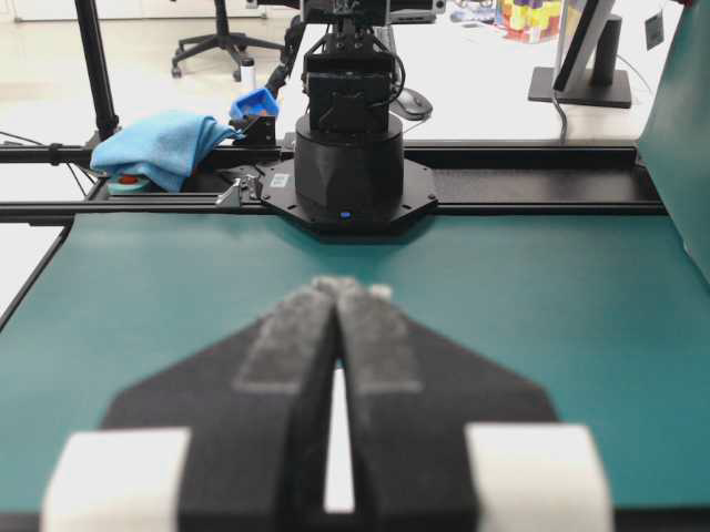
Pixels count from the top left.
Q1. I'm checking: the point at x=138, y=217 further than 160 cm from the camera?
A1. no

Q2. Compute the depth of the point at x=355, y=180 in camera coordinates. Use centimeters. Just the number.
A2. 65.5

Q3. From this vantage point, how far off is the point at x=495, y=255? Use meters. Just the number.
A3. 0.677

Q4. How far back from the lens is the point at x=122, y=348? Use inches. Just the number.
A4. 21.7

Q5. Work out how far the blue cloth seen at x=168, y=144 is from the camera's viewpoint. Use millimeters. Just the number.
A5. 790

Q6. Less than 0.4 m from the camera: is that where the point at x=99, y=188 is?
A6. no

